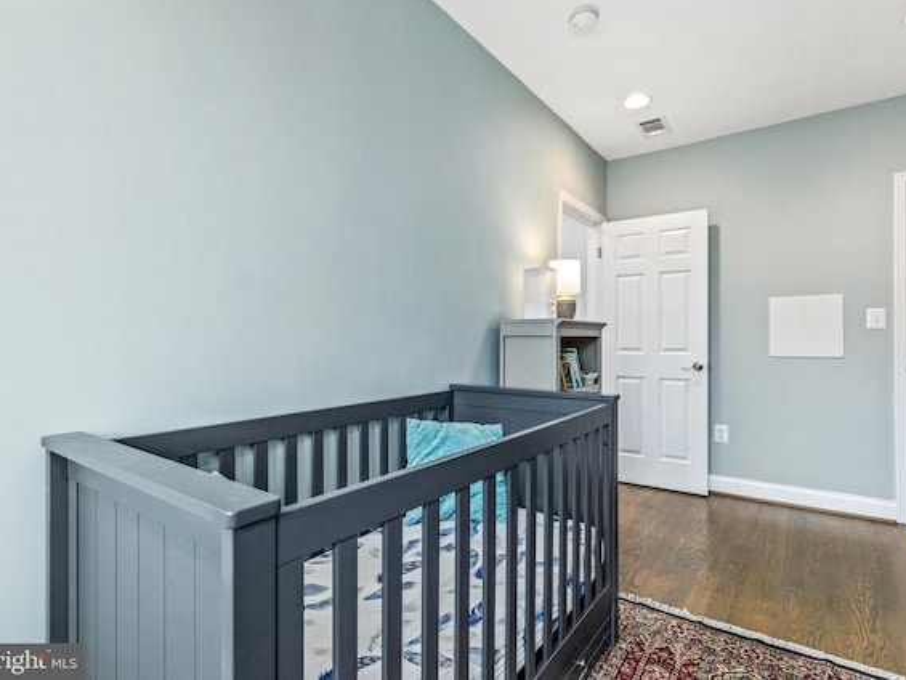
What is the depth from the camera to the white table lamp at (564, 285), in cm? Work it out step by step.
Opposite edges: (564, 259), (564, 319)
Real size parallel to the image plane ≈ 33.7 cm
Size in the image = 319 − 259 = 60 px
Focal length ≈ 490 px
Depth = focal length × real size ÷ size in the image = 490 × 33.7 ÷ 60 = 275.2 cm
